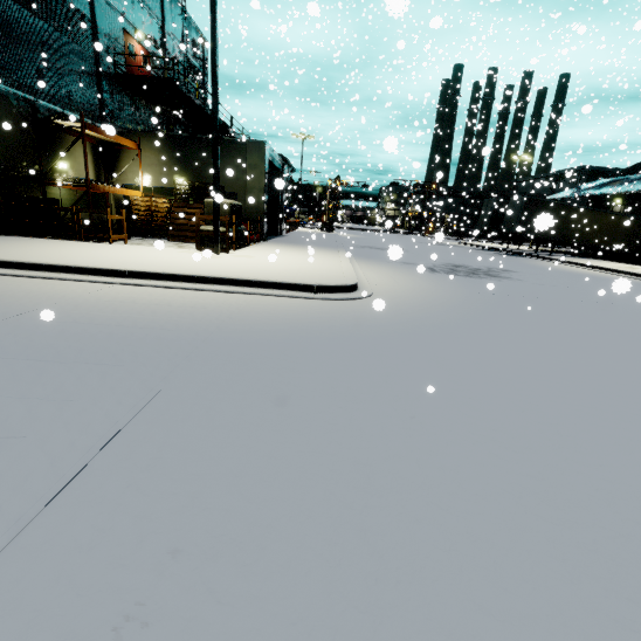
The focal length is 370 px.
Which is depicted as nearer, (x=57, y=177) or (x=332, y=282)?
(x=332, y=282)

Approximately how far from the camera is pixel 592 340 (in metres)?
6.62

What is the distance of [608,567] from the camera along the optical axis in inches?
77.7

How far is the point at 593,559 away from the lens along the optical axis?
202 cm

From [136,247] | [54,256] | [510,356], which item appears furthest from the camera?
[136,247]

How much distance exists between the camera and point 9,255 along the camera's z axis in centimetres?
942

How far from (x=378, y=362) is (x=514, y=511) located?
259cm

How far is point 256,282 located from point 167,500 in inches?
263

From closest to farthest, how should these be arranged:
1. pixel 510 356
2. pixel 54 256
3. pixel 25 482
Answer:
pixel 25 482 → pixel 510 356 → pixel 54 256

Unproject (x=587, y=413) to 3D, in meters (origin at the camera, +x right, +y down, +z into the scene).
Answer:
(2.78, 0.97, 3.79)

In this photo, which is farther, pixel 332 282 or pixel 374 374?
pixel 332 282

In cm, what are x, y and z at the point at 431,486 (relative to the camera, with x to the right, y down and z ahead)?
(77, 115, 252)

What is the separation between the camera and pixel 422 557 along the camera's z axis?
1.95 meters

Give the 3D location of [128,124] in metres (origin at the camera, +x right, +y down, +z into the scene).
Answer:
(-10.81, -10.96, 21.93)

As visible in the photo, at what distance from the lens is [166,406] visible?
3.36m

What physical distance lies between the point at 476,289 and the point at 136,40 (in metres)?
23.8

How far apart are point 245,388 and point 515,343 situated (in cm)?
462

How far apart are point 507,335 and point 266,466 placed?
5.46 meters

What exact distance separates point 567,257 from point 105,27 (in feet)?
106

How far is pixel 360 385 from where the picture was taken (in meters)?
4.06

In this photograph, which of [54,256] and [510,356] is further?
[54,256]

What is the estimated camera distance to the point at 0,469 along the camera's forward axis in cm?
243

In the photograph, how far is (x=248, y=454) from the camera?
2.74m
